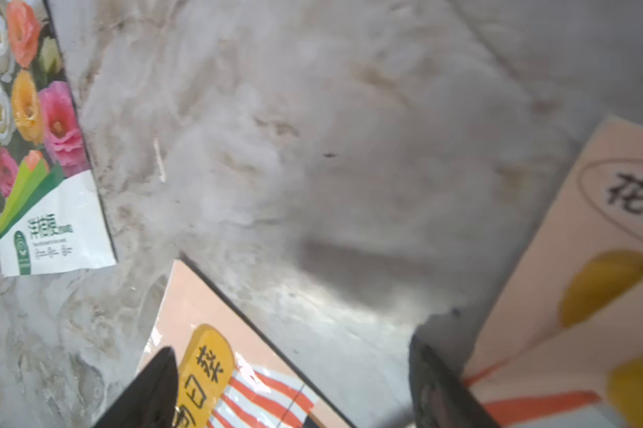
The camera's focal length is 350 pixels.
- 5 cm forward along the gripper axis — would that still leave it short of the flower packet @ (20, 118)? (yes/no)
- yes
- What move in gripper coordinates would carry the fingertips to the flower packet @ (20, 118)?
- It's 14.7 cm to the left, 2.7 cm up and 11.2 cm forward in the gripper's frame.
